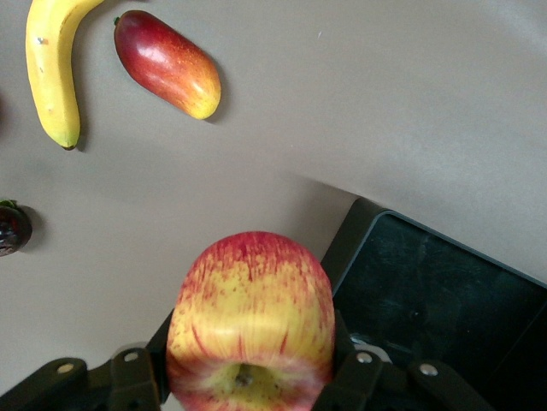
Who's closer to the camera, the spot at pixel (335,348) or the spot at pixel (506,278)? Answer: The spot at pixel (335,348), it seems.
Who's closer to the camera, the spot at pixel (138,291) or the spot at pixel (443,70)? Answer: The spot at pixel (443,70), it seems.
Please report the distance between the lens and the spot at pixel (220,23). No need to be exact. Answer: Roughly 35cm from the viewpoint.
